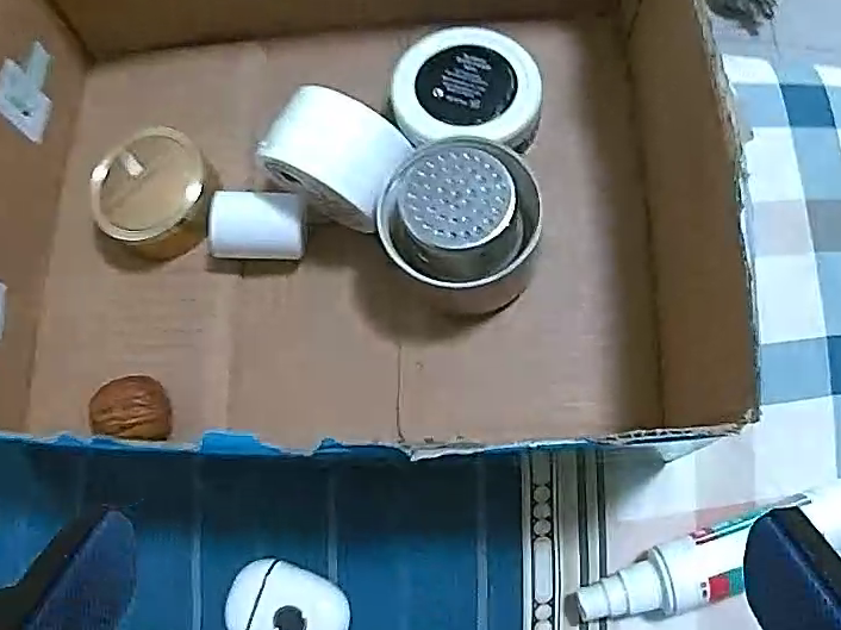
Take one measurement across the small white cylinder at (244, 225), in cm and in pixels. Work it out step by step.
Actual size ≈ 4.7 cm
Edge pixels: (207, 225), (305, 227)
Size in pixels = √((305 - 207)² + (227 - 225)²) = 98 px
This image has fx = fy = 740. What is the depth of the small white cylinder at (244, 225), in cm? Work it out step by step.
Distance = focal length · actual size / size in pixels = 740 · 4.7 / 98 = 35.5 cm
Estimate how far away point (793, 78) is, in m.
0.375
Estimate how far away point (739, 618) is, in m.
0.292
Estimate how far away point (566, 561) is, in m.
0.309
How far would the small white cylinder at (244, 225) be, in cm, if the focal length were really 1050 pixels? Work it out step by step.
Distance = focal length · actual size / size in pixels = 1050 · 4.7 / 98 = 50.4 cm
